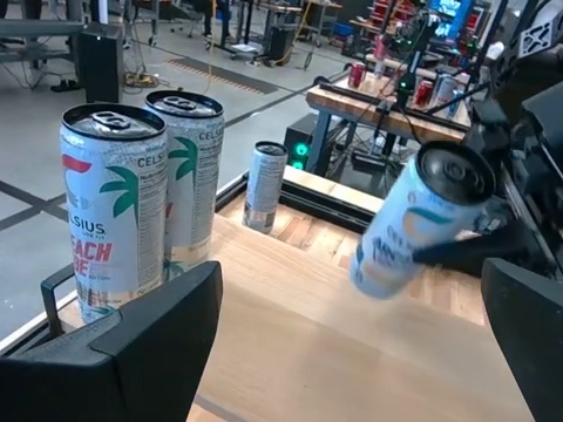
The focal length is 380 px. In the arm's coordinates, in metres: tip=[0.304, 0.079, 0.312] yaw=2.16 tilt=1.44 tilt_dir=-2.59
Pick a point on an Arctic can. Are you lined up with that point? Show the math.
Arctic can: at (442, 191)
Where the gripper would land if it went straight down: below the picture
Error right in the picture ≈ 0.076 m
Error up in the picture ≈ 0.133 m
Picture right, in the arm's axes = (cos(yaw), sin(yaw)) = (cos(2.16), sin(2.16)) = (-0.556, 0.831)
Picture up, in the arm's axes = (-sin(yaw), cos(yaw)) = (-0.831, -0.556)
Move = error right * picture right + error up * picture up = 0.076 * (-0.556, 0.831) + 0.133 * (-0.831, -0.556) = (-0.153, -0.011) m
New position = tip + move = (0.304, 0.079) + (-0.153, -0.011) = (0.151, 0.068) m
Length of the move = sqrt((-0.153)^2 + (-0.011)^2) = 0.153 m
Lined up (within 0.02 m)? 0.153 >= 0.02, so no
